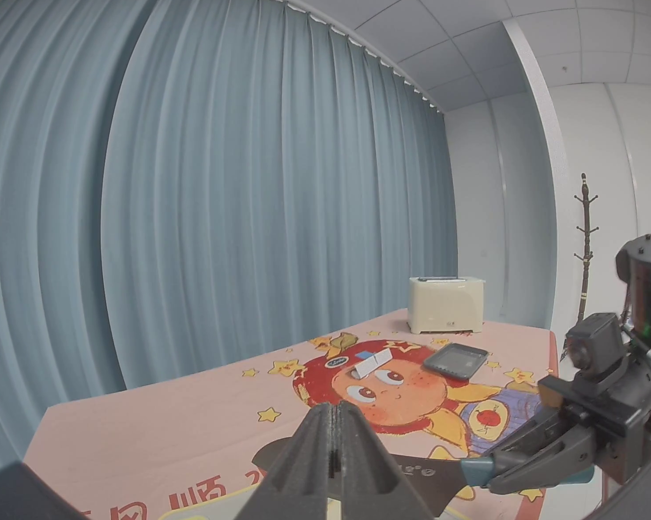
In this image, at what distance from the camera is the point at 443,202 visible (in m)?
2.403

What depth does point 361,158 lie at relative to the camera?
1552 millimetres

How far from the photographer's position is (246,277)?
1021 mm

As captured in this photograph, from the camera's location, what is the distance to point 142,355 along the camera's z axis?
0.704 m

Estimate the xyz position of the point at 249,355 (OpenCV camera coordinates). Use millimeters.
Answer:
(-366, 448, 1004)

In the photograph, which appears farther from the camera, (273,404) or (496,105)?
(496,105)

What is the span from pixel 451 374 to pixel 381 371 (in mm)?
139

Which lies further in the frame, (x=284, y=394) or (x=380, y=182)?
(x=380, y=182)

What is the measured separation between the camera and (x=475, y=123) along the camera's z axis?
2354 millimetres

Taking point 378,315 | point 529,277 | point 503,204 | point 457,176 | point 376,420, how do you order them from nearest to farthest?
point 376,420 → point 378,315 → point 529,277 → point 503,204 → point 457,176

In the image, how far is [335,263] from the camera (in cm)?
140.4

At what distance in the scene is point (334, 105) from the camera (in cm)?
140.4

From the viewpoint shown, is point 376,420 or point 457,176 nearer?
point 376,420

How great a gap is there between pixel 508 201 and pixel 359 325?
2590mm

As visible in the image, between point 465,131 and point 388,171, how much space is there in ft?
5.636

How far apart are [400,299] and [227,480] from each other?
1.830 m

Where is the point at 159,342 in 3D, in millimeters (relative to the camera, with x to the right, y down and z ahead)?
(-664, 312, 755)

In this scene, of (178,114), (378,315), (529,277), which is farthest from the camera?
(529,277)

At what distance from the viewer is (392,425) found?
0.269m

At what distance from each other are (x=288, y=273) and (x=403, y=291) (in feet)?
3.646

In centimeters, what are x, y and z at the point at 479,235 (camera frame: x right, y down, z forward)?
(184.6, -32.9, 246.2)

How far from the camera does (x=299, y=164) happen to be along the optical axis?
123.2 cm

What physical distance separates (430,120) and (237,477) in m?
3.140
